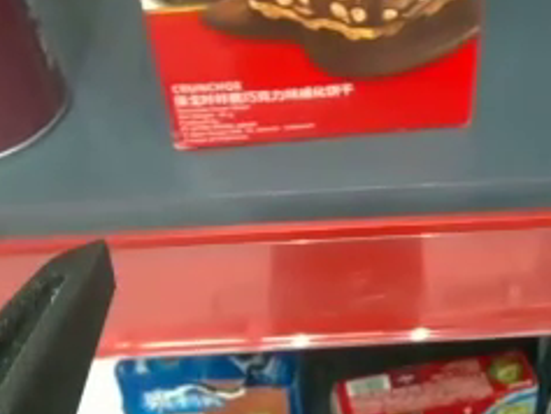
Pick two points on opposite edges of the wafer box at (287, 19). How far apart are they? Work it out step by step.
Real span ≈ 9.5 cm
Edges: (145, 19), (480, 19)
Apparent span = 480 - 145 = 335 px
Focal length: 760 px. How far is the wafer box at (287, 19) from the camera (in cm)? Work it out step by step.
Distance = focal length * real span / apparent span = 760 * 9.5 / 335 = 21.6 cm
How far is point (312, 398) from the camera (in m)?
0.636
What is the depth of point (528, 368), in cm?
57.0
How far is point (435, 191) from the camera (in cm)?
22.9
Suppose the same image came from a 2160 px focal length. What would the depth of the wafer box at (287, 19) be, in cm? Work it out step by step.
Distance = focal length * real span / apparent span = 2160 * 9.5 / 335 = 61.3 cm
